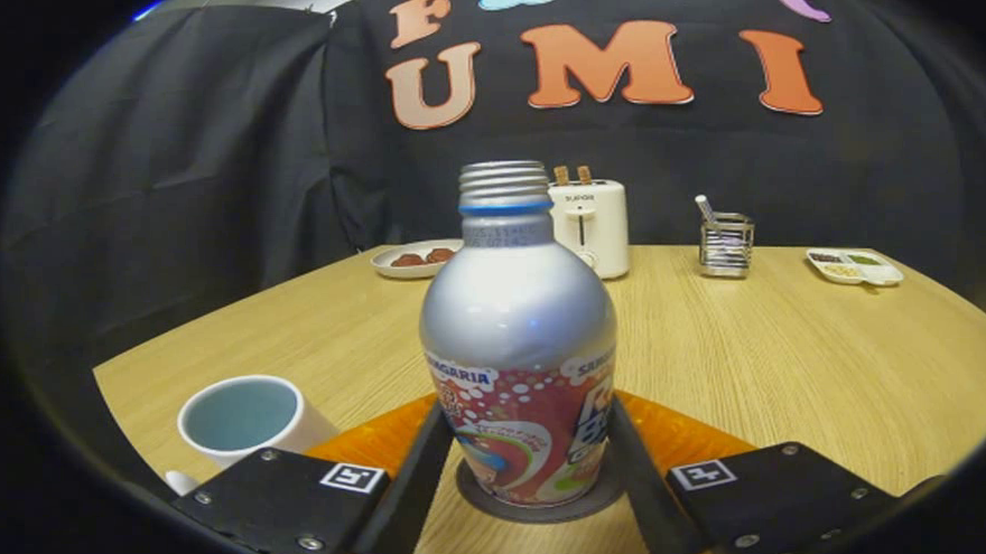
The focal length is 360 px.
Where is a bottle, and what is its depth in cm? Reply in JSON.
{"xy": [518, 347], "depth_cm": 9.9}
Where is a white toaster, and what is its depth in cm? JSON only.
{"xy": [593, 226], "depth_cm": 55.5}
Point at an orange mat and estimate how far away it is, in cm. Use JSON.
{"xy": [688, 437], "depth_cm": 9.8}
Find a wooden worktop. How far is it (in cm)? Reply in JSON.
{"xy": [800, 358], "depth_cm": 25.4}
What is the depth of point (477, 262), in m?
0.110
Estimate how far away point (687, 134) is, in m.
0.713
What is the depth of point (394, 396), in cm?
28.1
